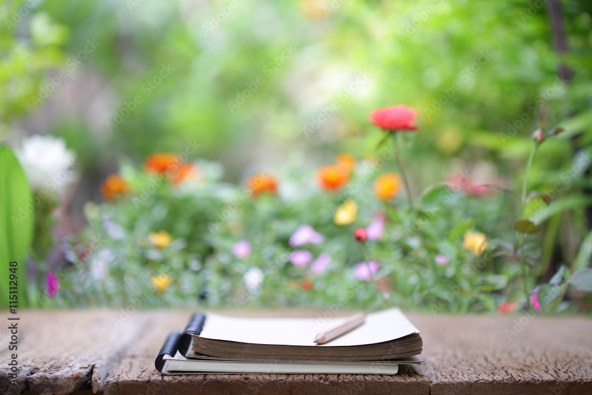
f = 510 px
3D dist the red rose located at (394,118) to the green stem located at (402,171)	9.4 cm
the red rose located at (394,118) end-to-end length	6.3 cm
